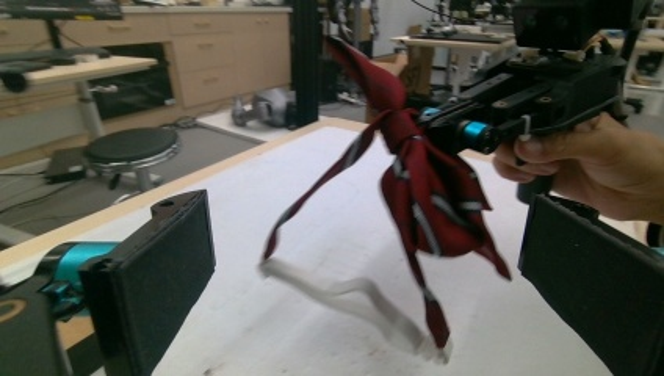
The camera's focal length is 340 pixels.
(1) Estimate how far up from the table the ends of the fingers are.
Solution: The tips are 6.4 inches up.
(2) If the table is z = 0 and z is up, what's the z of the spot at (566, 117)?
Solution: Its height is 6.6 inches.
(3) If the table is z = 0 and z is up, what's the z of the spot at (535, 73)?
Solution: It's 7.3 inches up.
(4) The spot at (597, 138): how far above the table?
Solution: It's 6.0 inches up.
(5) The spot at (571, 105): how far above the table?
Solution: It's 6.8 inches up.
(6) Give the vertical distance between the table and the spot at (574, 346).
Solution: It's 0.0 inches up.
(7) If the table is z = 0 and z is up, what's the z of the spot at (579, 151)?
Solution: Its height is 5.7 inches.
